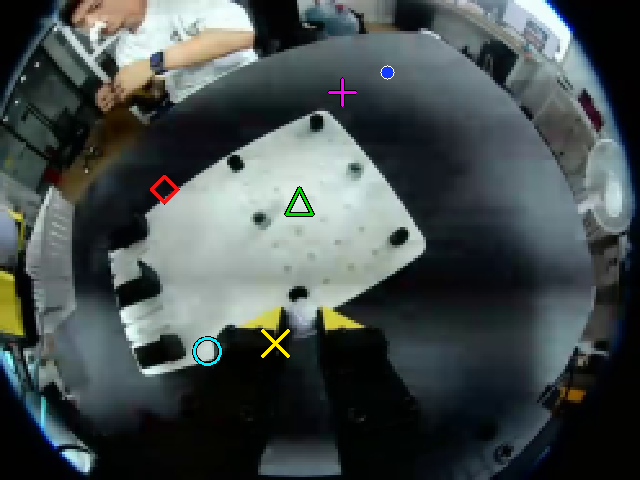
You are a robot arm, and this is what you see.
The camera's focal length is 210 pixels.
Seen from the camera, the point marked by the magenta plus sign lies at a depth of 196 millimeters.
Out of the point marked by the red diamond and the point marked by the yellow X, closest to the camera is the point marked by the yellow X.
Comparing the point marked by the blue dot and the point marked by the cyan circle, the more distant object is the point marked by the blue dot.
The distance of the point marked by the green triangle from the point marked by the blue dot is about 220 millimeters.
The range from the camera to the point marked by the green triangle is 159 millimeters.
